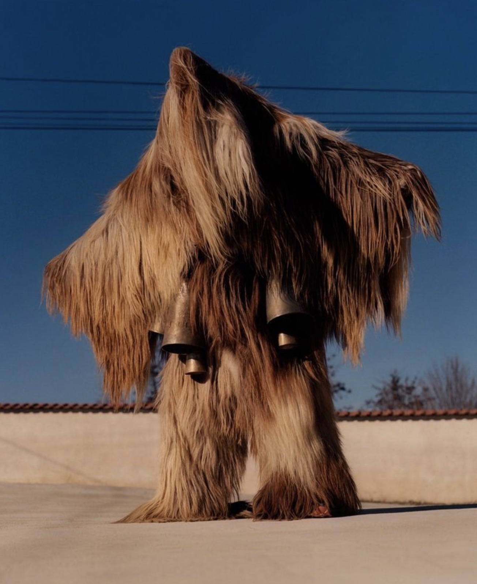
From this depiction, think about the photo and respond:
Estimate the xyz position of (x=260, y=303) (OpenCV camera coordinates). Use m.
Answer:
(0.11, 0.05, 3.83)

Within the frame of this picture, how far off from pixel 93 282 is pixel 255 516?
145 cm

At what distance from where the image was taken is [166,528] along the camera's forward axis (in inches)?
126

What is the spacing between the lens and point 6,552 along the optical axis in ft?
7.97

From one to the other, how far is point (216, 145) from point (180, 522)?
168cm

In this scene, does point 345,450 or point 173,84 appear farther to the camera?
point 345,450

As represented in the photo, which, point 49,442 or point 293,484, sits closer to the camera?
point 293,484

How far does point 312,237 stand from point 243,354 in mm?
643

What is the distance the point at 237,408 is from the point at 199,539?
124 centimetres

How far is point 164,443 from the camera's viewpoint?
399 cm

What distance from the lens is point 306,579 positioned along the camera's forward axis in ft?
6.36

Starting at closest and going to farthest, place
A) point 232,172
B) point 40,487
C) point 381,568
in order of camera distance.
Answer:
point 381,568
point 232,172
point 40,487

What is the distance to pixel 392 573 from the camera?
1979 millimetres

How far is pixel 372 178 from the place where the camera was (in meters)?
3.98

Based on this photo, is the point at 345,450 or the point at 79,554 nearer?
the point at 79,554

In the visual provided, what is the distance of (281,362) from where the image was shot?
380 centimetres

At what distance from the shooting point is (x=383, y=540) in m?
2.48

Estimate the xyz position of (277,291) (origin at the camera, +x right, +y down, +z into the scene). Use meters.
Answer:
(0.18, 0.00, 3.72)

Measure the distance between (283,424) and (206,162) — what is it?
48.2 inches

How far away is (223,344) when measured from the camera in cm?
384

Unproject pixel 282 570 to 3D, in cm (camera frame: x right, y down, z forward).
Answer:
(11, 70, 205)

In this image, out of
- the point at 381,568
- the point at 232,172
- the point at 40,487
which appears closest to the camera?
the point at 381,568

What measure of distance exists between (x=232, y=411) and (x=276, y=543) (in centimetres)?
139
